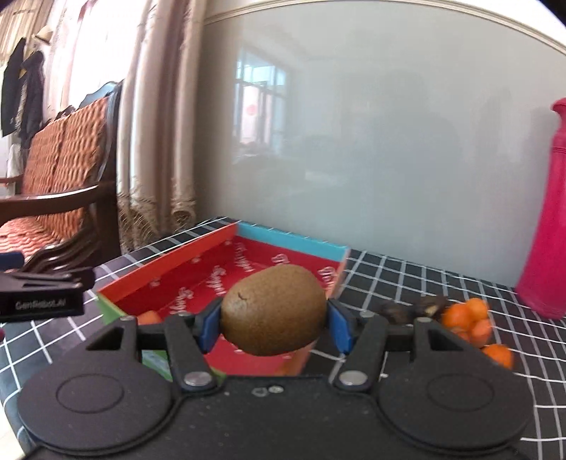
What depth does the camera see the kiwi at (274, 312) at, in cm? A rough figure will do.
11 centimeters
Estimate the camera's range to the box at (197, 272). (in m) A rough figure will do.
0.32 meters
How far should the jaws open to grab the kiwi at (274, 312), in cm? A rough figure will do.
5 centimeters
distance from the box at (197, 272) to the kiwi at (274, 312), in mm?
230 millimeters
